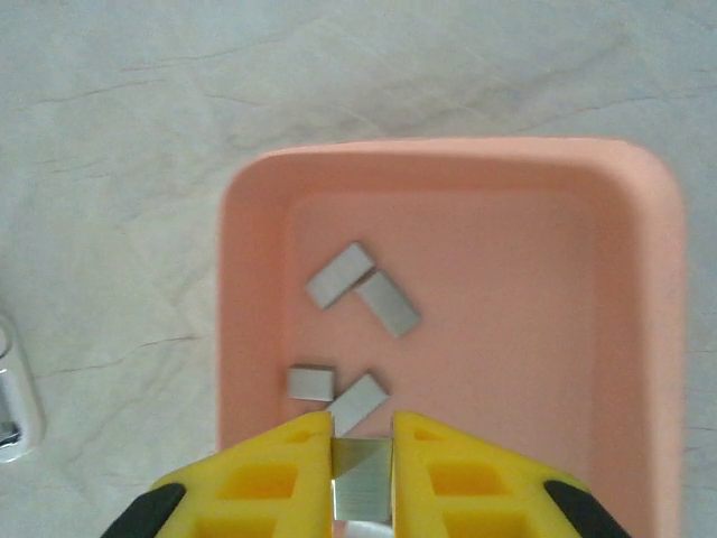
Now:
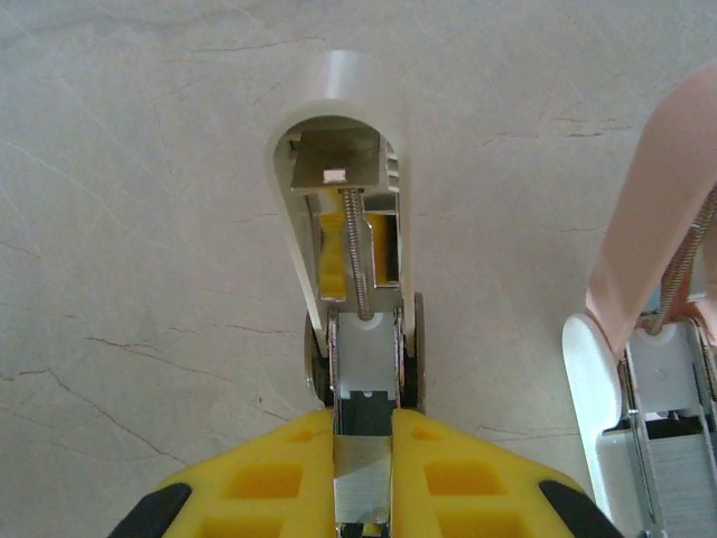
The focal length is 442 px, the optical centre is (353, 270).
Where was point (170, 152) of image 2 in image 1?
out of view
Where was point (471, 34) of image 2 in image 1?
out of view
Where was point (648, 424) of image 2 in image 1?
out of view
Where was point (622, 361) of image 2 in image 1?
out of view
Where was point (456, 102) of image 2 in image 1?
out of view
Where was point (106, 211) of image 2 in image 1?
out of view
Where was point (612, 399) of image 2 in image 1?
out of view
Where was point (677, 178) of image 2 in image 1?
out of view
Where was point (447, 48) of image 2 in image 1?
out of view
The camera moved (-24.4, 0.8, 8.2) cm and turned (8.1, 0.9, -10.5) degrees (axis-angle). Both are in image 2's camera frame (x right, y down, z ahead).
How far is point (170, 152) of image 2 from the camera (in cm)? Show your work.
Same point in image 1: out of view, so can't triangulate
Depth by eye ≈ 13.9 cm
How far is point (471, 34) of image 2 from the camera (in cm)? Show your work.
Same point in image 1: out of view, so can't triangulate
Depth by eye ≈ 13.1 cm
